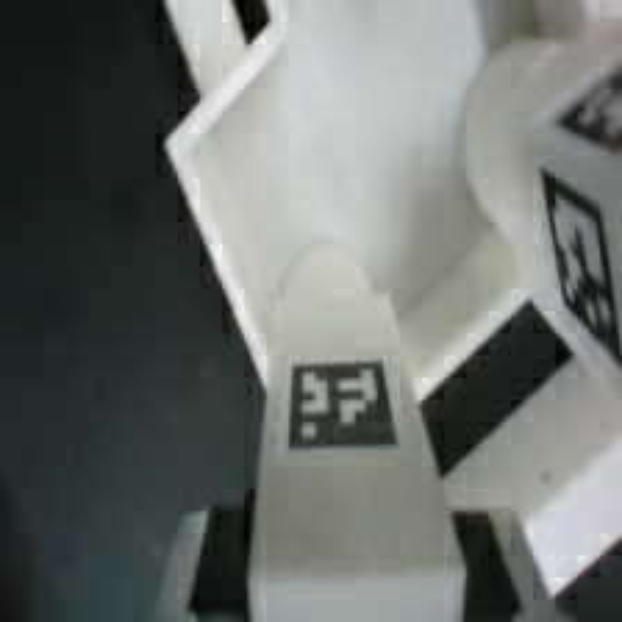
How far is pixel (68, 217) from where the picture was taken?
5.4 in
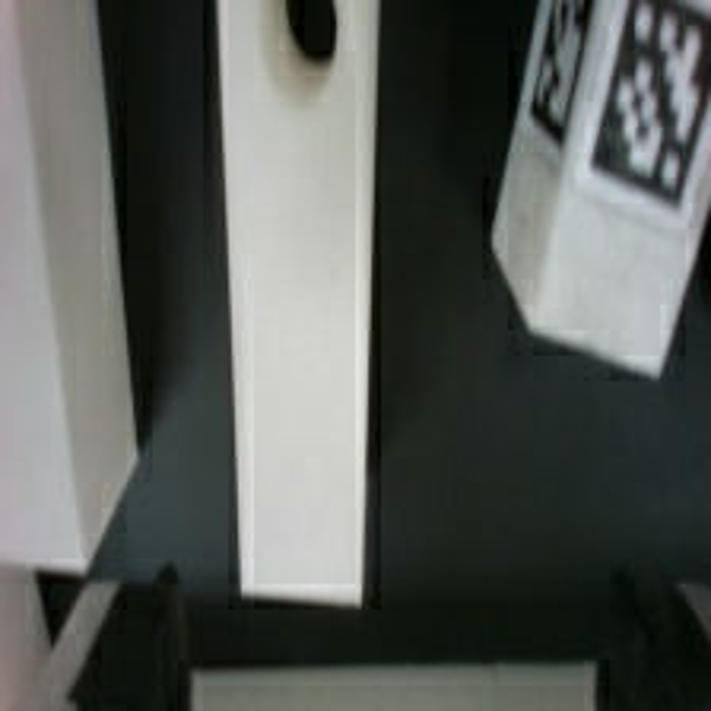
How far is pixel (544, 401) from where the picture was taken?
5.7 in
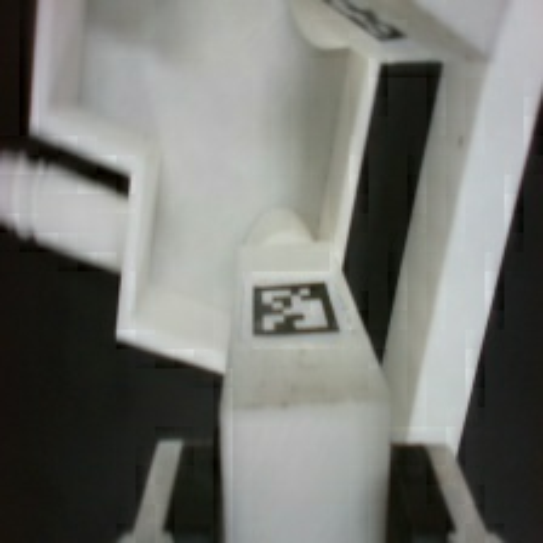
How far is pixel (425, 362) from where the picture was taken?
5.4 in
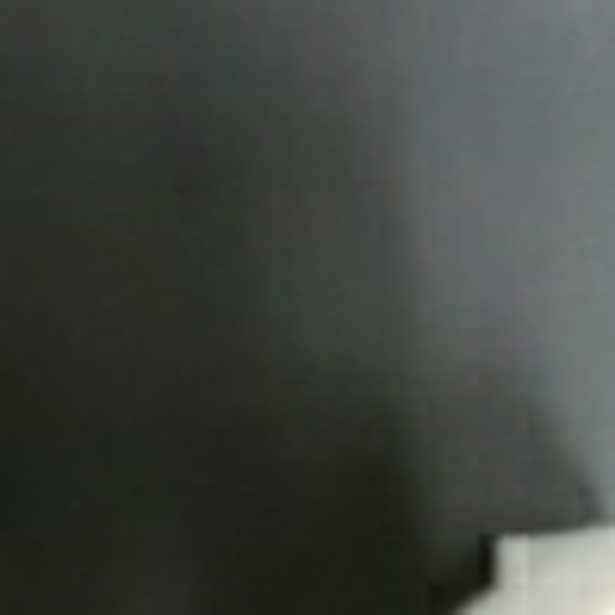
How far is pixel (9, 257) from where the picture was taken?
5.8 in
